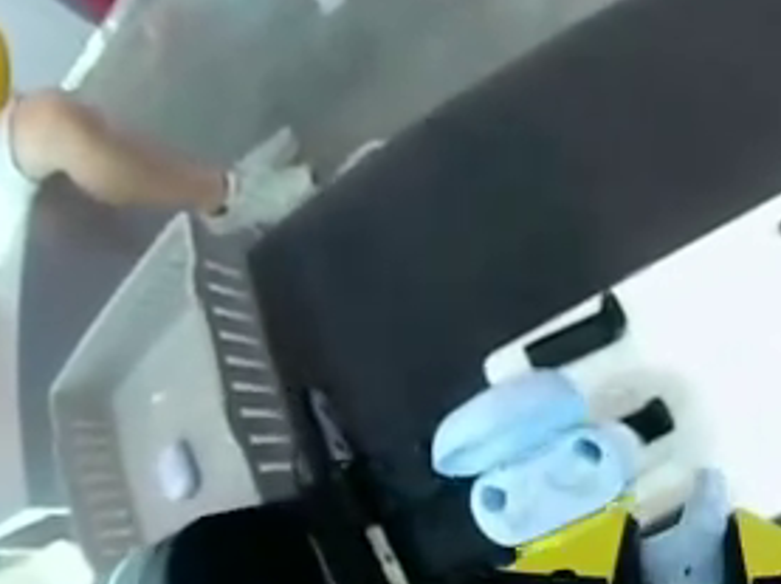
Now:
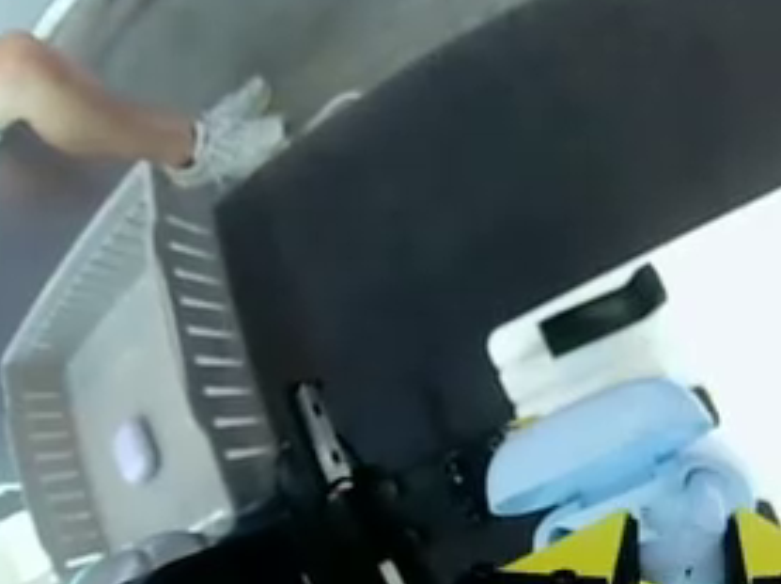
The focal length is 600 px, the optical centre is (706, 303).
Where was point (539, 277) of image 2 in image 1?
[524, 308]
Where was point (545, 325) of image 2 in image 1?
[529, 350]
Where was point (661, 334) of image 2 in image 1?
[628, 354]
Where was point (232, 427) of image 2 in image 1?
[265, 444]
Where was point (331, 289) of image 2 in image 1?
[350, 322]
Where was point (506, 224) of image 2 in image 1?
[497, 262]
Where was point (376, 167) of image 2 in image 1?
[386, 216]
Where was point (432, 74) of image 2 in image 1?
[432, 132]
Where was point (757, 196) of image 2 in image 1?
[713, 228]
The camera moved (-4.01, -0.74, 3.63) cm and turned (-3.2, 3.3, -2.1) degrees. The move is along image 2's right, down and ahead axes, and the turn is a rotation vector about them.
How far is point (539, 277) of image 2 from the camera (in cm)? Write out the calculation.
Same point in image 1: (524, 308)
Lens distortion: small
Without the rotation = (524, 308) rotated by (3.2, -3.3, 2.1) degrees = (486, 267)
Disparity in x = 486 - 539 = -53 px
Pixels from centre = 486 - 706 = -220 px
Depth = (focal length * move right - pixels from centre * move ahead) / disparity = (600 * (-4.01) - (-220) * 3.63) / (-53) = (-2406 - (-798.6)) / (-53) = -1607.4 / (-53) = 30.3 cm
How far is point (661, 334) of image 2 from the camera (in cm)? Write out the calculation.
Same point in image 1: (628, 354)
Lens distortion: small
Without the rotation = (628, 354) rotated by (3.2, -3.3, 2.1) degrees = (592, 317)
Disparity in x = 592 - 661 = -69 px
Pixels from centre = 592 - 706 = -114 px
Depth = (focal length * move right - pixels from centre * move ahead) / disparity = (600 * (-4.01) - (-114) * 3.63) / (-69) = (-2406 - (-413.82)) / (-69) = -1992.18 / (-69) = 28.9 cm
